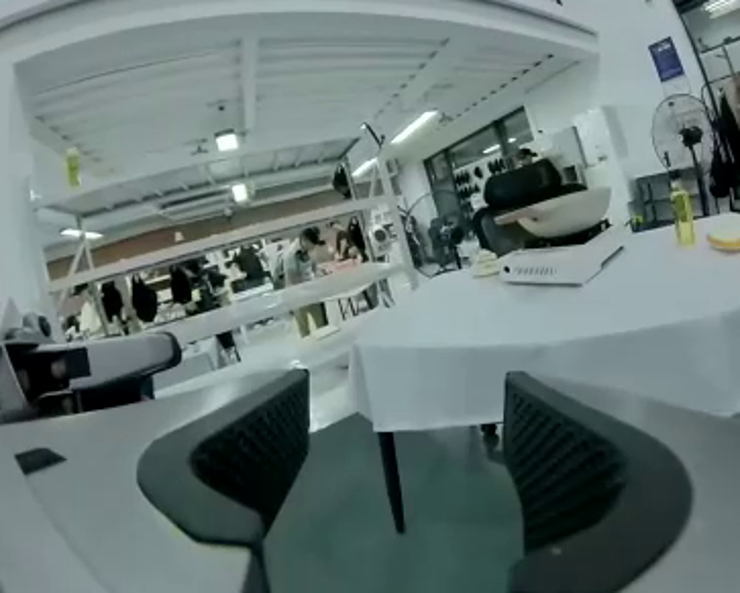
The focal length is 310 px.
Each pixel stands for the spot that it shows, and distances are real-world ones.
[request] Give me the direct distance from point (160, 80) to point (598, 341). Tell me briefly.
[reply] About 3.024 m.
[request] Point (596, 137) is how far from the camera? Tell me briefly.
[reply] It's about 2.648 m away.
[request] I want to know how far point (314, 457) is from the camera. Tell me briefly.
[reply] I'd estimate 1.516 m.
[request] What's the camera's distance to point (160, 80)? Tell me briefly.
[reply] It's 1.832 m away.
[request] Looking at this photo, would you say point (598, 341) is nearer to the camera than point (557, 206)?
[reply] Yes.
